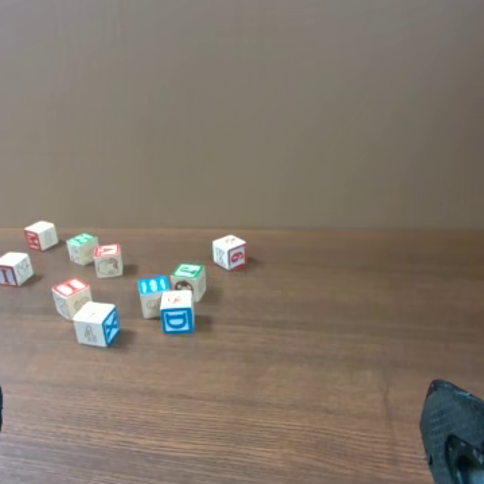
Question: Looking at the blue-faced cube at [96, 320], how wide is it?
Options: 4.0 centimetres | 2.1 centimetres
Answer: 4.0 centimetres

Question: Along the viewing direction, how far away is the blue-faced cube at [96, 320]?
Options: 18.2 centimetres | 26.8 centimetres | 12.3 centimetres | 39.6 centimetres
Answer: 39.6 centimetres

